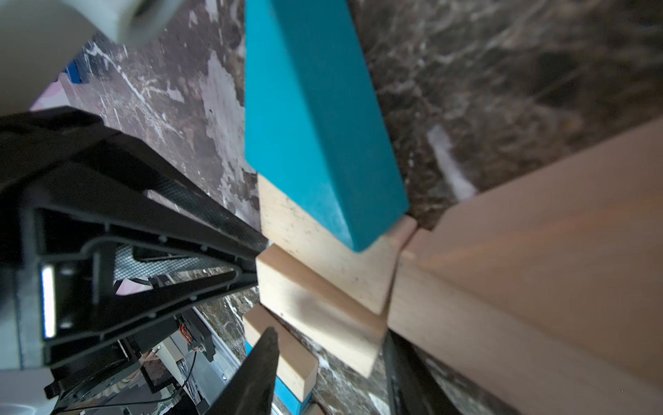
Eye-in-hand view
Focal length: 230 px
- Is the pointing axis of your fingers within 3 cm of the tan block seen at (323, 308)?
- yes
